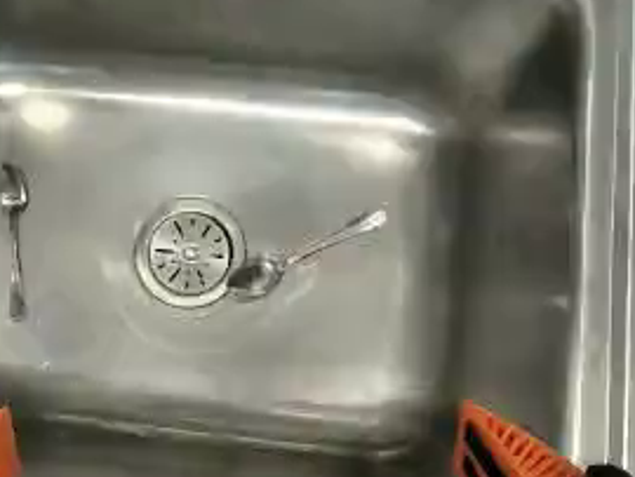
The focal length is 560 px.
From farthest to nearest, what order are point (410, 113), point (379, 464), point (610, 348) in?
point (410, 113) → point (379, 464) → point (610, 348)

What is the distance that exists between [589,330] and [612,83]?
160mm

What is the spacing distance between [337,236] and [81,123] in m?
0.285

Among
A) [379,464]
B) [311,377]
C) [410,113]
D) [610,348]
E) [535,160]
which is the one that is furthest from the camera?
[410,113]

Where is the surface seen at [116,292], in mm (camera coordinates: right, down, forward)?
(-202, 54, 539)

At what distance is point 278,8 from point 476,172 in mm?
217

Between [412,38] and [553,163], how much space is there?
17.6 cm

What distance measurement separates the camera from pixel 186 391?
1.703 ft

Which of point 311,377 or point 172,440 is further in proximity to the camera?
point 311,377

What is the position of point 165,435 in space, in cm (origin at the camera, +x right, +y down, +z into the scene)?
(-13.8, 18.0, 48.5)

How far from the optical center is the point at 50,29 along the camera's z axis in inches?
20.45

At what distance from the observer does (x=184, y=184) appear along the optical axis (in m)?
0.567

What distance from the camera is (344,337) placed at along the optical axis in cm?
54.8

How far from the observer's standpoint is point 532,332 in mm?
391

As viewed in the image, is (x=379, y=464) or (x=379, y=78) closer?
(x=379, y=464)

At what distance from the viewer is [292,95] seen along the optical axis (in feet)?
1.899

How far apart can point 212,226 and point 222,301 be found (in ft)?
0.254

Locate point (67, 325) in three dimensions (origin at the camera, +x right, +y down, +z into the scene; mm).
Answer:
(-248, 86, 524)

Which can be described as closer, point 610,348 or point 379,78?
point 610,348

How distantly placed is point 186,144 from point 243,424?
284 millimetres

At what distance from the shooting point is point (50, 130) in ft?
1.818

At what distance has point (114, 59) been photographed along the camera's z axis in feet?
1.797

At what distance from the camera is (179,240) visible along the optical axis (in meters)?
0.559
